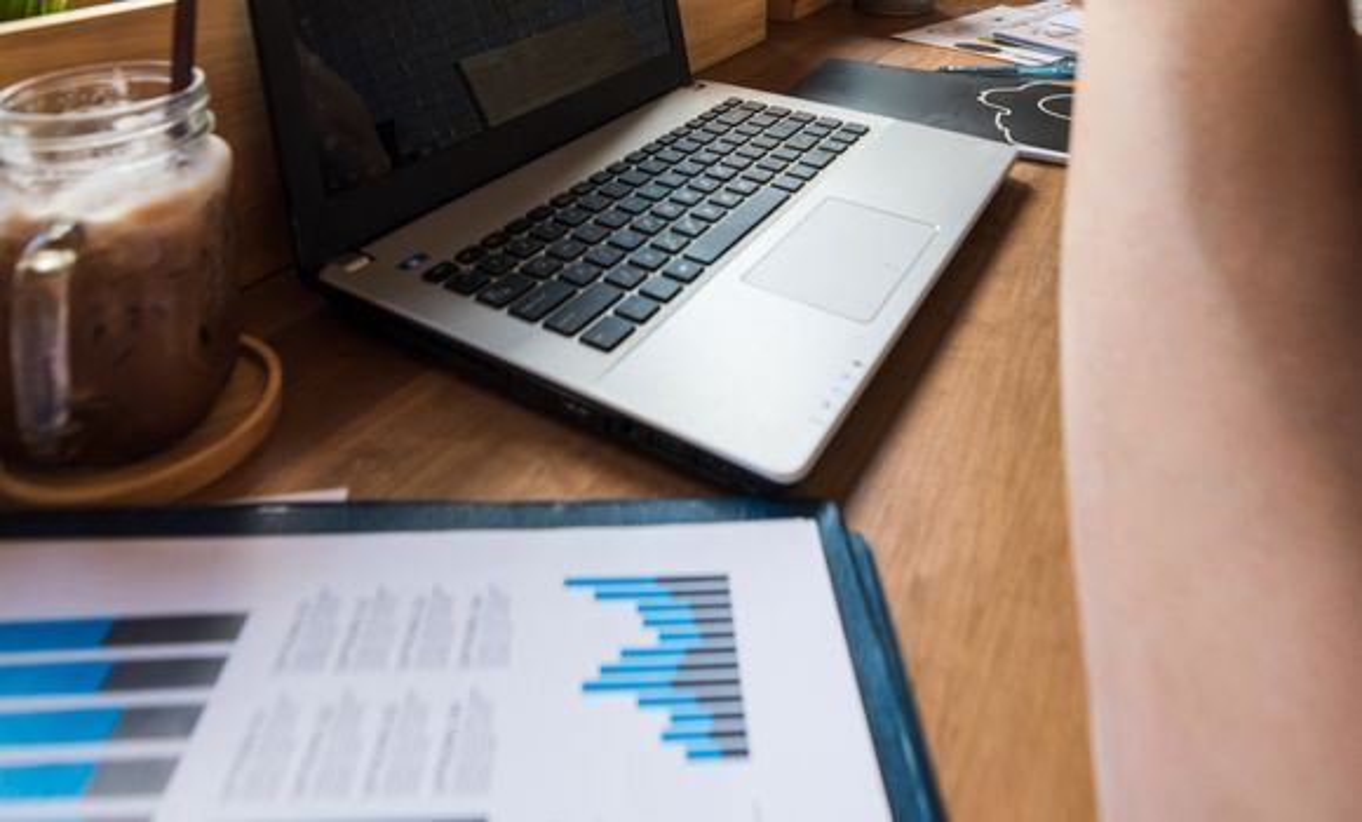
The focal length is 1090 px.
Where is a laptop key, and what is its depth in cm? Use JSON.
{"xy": [736, 226], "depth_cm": 58.0}
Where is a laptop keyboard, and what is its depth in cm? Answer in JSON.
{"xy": [649, 221], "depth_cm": 58.1}
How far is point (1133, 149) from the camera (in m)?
0.440
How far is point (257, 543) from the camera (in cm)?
42.2
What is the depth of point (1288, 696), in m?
0.336
